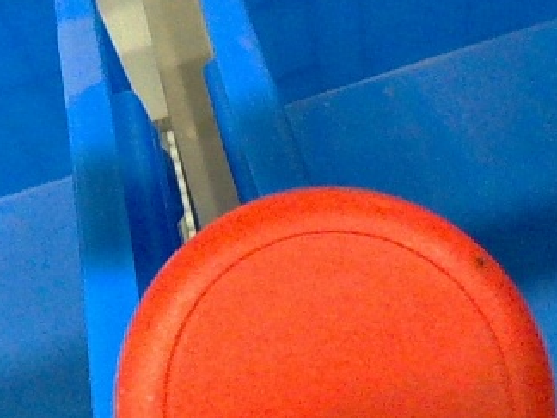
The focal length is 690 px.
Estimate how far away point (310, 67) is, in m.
0.399
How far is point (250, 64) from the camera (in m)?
0.223
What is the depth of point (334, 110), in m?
0.410
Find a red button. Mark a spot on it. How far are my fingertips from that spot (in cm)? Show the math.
Where the fingertips would meet: pixel (303, 371), depth ≈ 10.0 cm
Red button: pixel (336, 399), depth ≈ 5.9 cm
Forward = object depth − fingertip depth = 5.9 − 10.0 = -4.1 cm
Right of the fingertips ≈ -0.1 cm
Down from the fingertips ≈ -0.7 cm
Distance = √(forward² + right² + down²) = √((-4.1)² + (-0.1)² + (-0.7)²) = 4.2 cm
